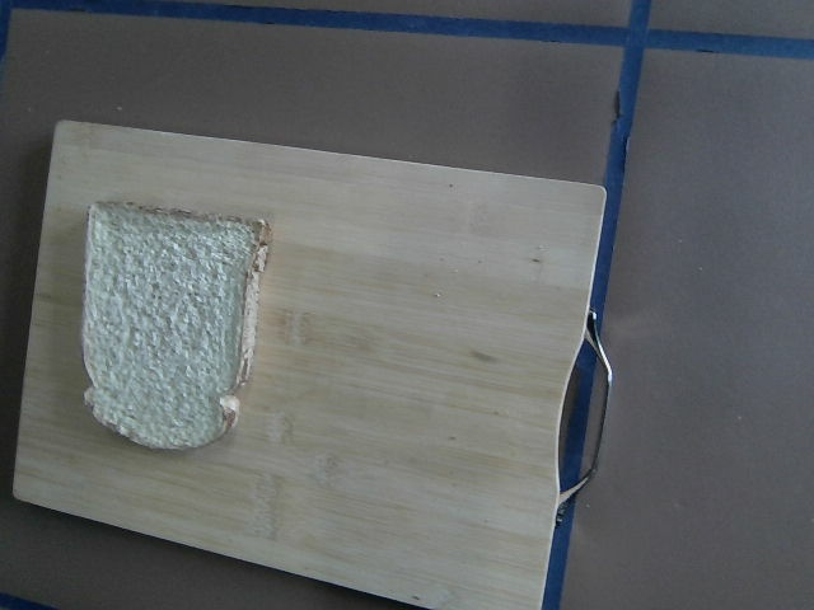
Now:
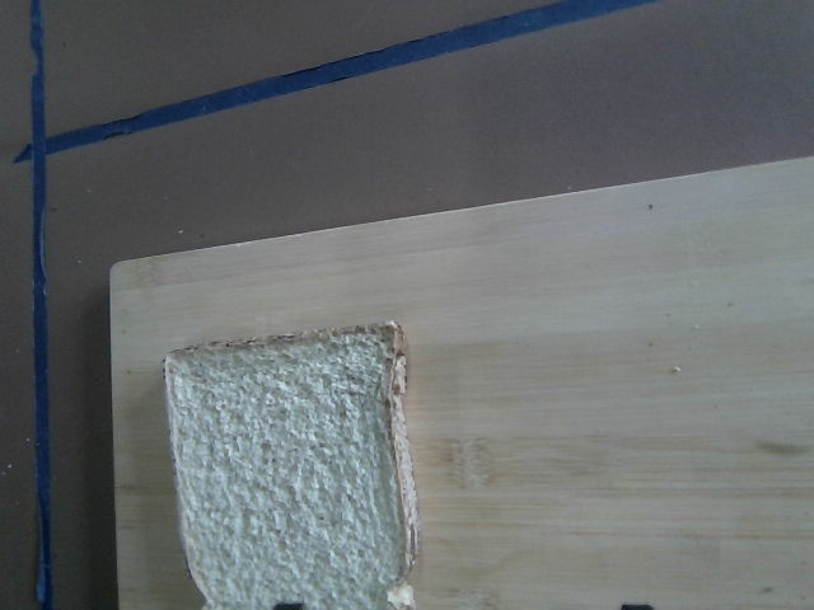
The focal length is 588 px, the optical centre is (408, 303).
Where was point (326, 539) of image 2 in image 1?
[186, 357]
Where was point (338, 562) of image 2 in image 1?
[192, 374]
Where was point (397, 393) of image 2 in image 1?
[256, 270]
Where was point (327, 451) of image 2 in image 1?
[198, 299]
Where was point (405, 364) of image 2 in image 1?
[266, 251]
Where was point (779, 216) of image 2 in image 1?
[524, 213]
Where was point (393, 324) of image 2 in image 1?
[262, 222]
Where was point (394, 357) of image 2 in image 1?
[258, 245]
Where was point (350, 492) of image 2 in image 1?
[209, 329]
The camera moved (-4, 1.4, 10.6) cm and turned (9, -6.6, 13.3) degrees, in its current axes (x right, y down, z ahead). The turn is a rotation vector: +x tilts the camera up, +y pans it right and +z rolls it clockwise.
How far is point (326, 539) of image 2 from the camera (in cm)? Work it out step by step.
Same point in image 1: (186, 357)
Lens distortion: small
Without the rotation = (186, 357) rotated by (-9, 6.6, -13.3) degrees = (283, 490)
Disparity in y = 490 - 539 = -49 px
Pixels from centre = 490 - 303 = 187 px
Depth = (focal length · move down - pixels from centre · move ahead) / disparity = (588 · 1.4 - 187 · 10.6) / (-49) = (823.2 - 1982.2) / (-49) = -1159 / (-49) = 23.7 cm
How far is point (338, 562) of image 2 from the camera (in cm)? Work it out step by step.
Same point in image 1: (192, 374)
Lens distortion: small
Without the rotation = (192, 374) rotated by (-9, 6.6, -13.3) degrees = (292, 507)
Disparity in y = 507 - 562 = -55 px
Pixels from centre = 507 - 303 = 204 px
Depth = (focal length · move down - pixels from centre · move ahead) / disparity = (588 · 1.4 - 204 · 10.6) / (-55) = (823.2 - 2162.4) / (-55) = -1339.2 / (-55) = 24.3 cm
